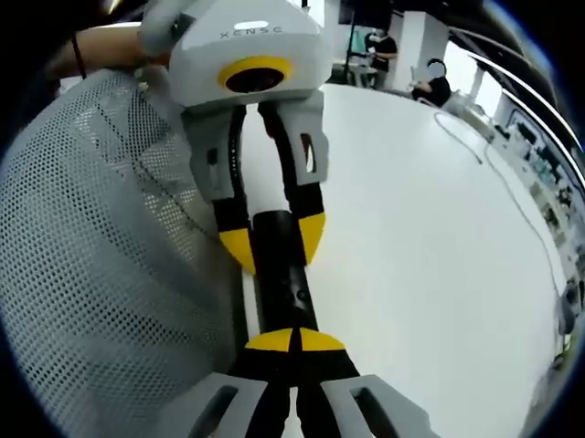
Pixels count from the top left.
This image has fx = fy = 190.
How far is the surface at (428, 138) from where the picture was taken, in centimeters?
34.4 cm from the camera.
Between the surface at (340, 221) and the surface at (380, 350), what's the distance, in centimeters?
Roughly 13.2 cm.
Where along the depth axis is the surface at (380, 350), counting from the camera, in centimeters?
The surface at (380, 350) sits about 12.7 cm away.
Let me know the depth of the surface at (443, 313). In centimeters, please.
Roughly 13.9 cm.
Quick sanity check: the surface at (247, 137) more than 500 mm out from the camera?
No
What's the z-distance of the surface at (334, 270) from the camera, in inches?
Estimated at 6.5 in.
